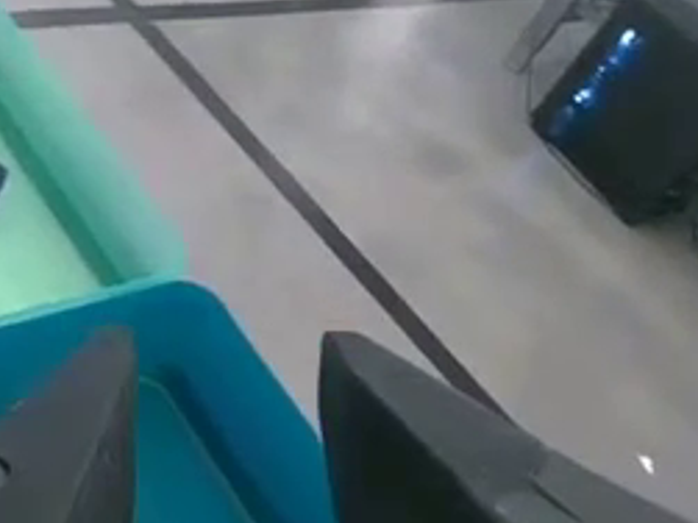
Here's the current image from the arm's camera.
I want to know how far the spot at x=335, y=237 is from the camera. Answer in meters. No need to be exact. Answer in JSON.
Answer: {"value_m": 2.09}
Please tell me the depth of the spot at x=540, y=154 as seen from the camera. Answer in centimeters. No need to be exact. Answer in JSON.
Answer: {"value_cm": 288}
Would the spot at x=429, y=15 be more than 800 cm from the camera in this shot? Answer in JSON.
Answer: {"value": false}
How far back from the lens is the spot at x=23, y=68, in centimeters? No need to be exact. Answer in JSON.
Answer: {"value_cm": 51}
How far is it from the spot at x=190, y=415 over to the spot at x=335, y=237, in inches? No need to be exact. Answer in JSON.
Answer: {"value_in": 65}
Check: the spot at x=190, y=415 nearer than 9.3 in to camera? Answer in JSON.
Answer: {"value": false}
